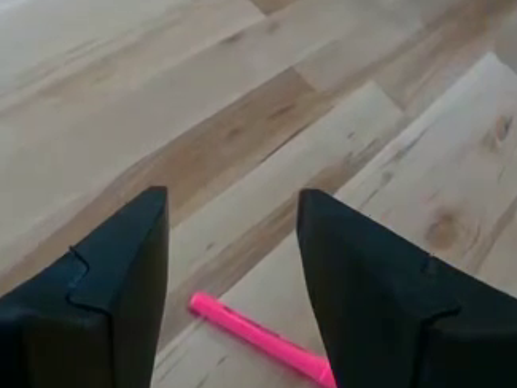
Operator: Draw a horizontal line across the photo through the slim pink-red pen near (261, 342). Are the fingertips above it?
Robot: Yes.
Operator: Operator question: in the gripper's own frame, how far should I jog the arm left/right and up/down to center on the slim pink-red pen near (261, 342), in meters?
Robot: It's 0.024 m to the right and 0.139 m down.
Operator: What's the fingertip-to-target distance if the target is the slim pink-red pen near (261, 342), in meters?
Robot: Around 0.180 m, I'd say.
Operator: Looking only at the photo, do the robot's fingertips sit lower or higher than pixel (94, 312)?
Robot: The robot's fingertips are higher in the photo.
